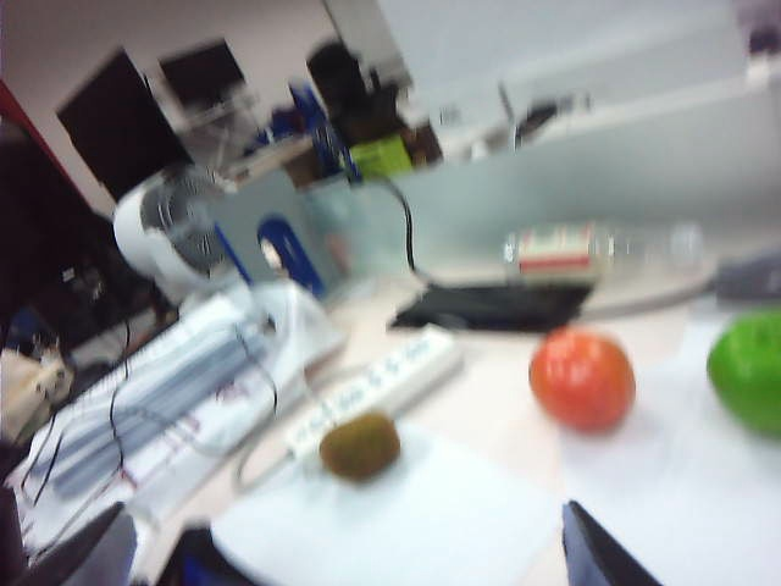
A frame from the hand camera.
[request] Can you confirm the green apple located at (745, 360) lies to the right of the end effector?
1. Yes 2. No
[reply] 1
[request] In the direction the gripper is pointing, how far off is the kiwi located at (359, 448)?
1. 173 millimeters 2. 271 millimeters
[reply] 2
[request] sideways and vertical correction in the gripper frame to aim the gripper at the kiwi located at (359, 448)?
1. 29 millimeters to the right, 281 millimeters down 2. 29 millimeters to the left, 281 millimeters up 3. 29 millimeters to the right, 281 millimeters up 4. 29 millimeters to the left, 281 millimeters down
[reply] 4
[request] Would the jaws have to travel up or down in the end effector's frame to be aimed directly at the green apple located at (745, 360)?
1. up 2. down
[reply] 2
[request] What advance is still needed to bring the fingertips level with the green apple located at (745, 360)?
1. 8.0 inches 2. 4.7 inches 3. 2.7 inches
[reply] 1
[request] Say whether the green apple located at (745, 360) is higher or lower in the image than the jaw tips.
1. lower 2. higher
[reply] 2
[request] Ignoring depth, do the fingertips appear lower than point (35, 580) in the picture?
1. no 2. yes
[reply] 1
